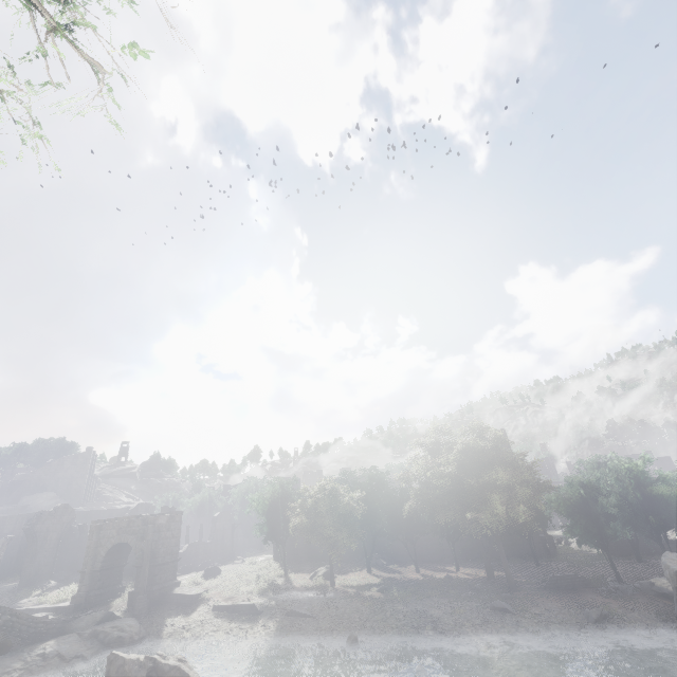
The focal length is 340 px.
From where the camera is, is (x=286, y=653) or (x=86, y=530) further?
(x=86, y=530)

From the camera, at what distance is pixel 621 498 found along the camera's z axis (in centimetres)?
2597

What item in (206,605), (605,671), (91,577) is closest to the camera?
(605,671)

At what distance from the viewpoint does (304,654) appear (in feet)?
64.2

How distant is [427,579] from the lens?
29156 millimetres

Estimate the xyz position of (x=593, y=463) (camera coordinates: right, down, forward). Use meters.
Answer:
(26.44, 12.97, 35.03)

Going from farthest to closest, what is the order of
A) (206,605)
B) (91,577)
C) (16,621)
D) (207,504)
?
(207,504)
(91,577)
(206,605)
(16,621)

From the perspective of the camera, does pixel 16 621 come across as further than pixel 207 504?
No

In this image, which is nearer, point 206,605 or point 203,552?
point 206,605

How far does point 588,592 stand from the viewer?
23.9 meters

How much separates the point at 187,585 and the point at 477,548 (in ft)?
100

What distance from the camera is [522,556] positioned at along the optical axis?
37.4 metres

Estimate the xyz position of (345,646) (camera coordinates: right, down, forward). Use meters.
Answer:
(0.40, 18.08, 19.84)

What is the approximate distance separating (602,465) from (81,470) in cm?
9764

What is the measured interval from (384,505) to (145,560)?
71.2ft

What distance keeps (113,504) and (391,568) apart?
238 feet

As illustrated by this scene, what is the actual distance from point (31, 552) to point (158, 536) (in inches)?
700

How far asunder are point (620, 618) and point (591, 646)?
13.6 feet

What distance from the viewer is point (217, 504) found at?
75.2 metres

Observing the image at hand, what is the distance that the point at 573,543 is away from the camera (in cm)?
4238

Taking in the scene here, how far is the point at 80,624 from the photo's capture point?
71.4ft

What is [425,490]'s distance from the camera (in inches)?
1150

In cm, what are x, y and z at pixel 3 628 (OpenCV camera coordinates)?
(-1827, 1584, 1847)
